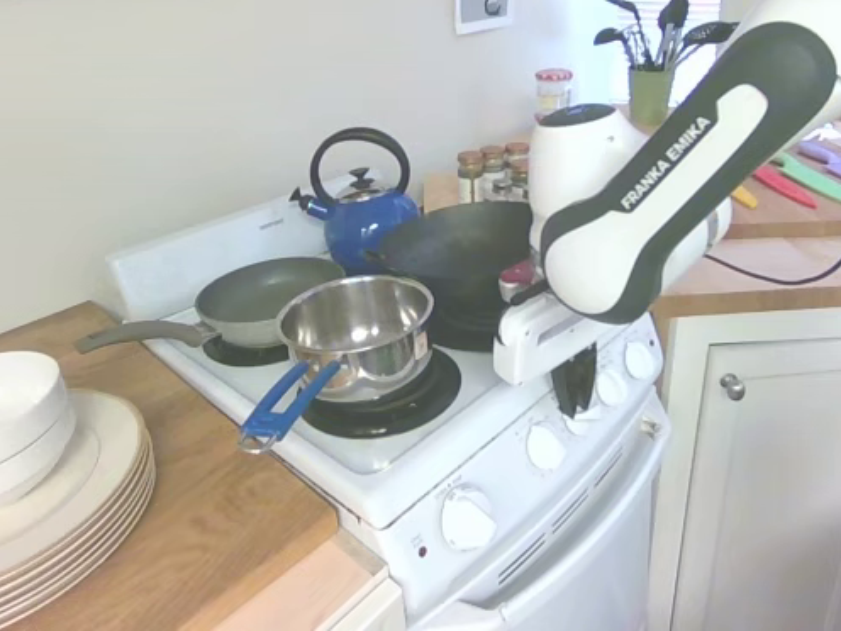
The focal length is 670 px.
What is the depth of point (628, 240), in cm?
46.1
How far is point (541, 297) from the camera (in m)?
0.644
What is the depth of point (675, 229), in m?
0.439
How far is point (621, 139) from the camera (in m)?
0.558
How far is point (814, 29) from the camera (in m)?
0.369
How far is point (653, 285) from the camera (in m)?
0.470
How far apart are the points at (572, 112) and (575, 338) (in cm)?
23.0
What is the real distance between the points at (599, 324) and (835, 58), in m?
0.381
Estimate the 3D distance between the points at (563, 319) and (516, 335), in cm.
6.1
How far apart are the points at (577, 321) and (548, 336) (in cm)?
3.9
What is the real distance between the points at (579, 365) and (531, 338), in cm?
10.7
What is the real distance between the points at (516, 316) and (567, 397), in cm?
16.2
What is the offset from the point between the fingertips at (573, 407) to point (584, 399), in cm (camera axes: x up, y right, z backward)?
1.3, 0.8, 1.5
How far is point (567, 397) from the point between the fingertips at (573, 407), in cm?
2.6
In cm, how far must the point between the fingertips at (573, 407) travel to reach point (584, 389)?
3.5
